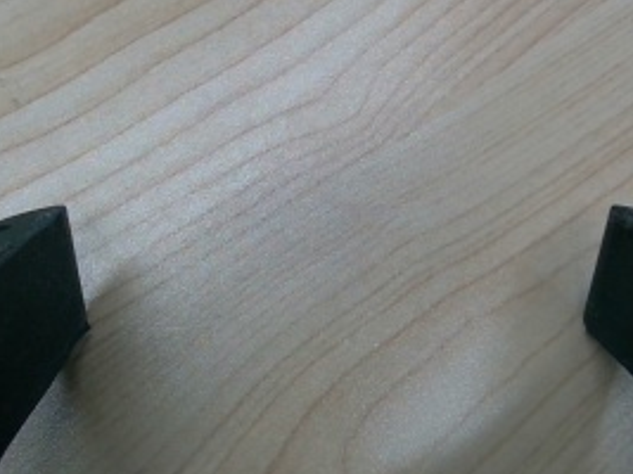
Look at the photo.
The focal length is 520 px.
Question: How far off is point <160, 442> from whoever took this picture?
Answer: 8.7 centimeters.

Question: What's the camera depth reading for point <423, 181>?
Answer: 10.8 centimeters.

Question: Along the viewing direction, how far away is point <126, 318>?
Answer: 9.5 centimeters.

